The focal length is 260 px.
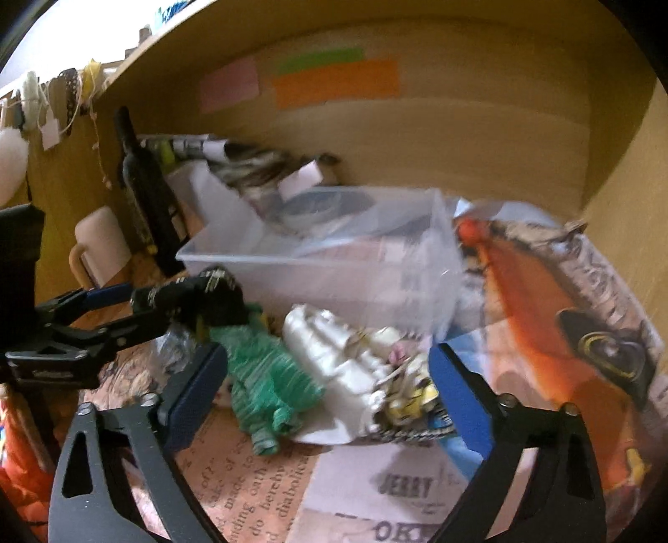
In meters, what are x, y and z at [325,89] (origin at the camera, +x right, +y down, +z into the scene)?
(-0.005, -0.293, 0.326)

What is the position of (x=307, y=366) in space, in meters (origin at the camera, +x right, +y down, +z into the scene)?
(-0.011, 0.051, 0.140)

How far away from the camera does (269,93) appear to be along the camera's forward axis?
35.6 cm

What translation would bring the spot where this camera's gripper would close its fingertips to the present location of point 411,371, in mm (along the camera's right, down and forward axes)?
(52, 24, 22)

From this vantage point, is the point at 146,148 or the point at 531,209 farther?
the point at 531,209

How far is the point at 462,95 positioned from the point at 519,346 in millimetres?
328

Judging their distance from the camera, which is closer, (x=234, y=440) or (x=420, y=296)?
(x=234, y=440)

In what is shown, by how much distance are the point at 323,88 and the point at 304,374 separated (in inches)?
15.73

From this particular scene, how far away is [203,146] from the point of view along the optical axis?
12.33 inches

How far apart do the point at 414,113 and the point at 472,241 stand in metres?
0.206

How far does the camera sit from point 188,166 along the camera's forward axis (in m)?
0.326

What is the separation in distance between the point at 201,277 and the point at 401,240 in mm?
256

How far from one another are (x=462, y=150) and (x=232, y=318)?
1.214ft

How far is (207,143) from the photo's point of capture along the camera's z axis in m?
0.309

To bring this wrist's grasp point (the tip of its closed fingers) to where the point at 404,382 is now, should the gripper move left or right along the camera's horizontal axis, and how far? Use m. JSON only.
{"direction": "right", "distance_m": 0.047}

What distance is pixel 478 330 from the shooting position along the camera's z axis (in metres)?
0.203

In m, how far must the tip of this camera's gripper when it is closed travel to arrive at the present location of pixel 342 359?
0.017

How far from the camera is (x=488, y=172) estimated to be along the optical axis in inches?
12.28

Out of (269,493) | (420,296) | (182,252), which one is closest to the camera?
(269,493)

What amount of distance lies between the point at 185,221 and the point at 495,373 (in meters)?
0.434

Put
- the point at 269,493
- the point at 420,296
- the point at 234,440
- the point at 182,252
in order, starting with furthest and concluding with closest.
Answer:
1. the point at 182,252
2. the point at 420,296
3. the point at 234,440
4. the point at 269,493

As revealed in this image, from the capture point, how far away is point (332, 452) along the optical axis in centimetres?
13.6

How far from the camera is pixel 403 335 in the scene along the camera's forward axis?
21.3cm

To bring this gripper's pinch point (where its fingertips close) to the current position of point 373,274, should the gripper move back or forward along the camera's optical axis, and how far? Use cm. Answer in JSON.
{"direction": "forward", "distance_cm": 5.2}

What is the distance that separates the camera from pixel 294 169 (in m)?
0.359

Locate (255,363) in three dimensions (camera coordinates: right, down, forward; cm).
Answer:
(-4.0, 4.8, 13.4)
